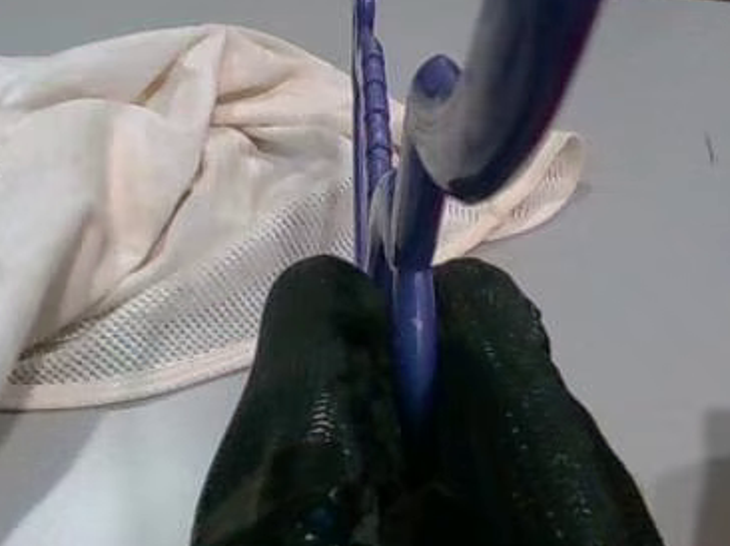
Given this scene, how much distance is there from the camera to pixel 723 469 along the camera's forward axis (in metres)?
0.250

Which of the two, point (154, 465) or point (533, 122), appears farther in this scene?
point (154, 465)

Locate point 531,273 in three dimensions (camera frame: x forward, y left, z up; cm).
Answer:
(32.2, -6.5, 0.0)

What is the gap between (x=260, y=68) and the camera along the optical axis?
35.9 cm

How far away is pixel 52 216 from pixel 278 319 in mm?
197

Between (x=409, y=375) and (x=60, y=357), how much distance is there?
0.651 ft

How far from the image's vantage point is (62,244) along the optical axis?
24.7 cm

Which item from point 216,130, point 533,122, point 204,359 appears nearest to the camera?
point 533,122

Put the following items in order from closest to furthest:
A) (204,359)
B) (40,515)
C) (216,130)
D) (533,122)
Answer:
(533,122) < (40,515) < (204,359) < (216,130)

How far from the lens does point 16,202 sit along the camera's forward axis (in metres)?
0.249

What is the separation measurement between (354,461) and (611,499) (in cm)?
2.0

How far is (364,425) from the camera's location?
0.065m

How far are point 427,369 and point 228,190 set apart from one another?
0.253 m

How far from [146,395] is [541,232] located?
0.593 ft

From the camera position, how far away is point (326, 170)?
32.5 cm

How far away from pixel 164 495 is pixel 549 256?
183 mm

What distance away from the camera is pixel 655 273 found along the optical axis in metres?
0.327

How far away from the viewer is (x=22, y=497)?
0.220 metres

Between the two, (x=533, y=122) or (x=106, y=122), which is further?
(x=106, y=122)

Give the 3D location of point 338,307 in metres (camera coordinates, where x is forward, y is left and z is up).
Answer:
(0.077, 0.003, -0.003)

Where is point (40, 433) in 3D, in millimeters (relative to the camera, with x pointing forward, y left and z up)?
(238, 97, -48)

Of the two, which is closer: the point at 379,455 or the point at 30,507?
the point at 379,455

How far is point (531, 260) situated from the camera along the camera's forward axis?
330 mm
